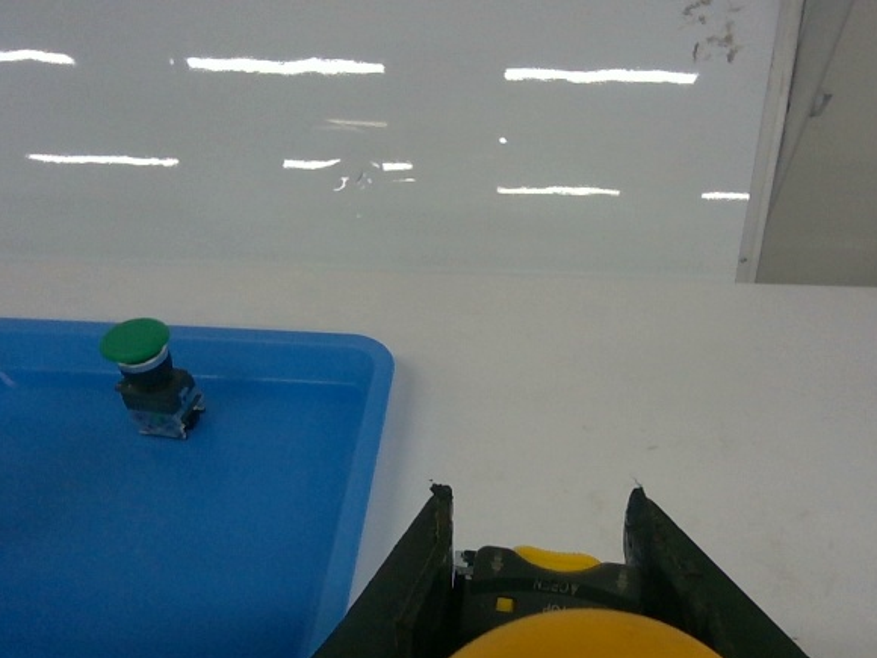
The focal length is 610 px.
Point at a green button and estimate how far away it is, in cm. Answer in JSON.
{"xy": [133, 341], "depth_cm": 35.7}
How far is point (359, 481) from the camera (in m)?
0.347
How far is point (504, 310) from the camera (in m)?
0.525
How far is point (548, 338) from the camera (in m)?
0.501
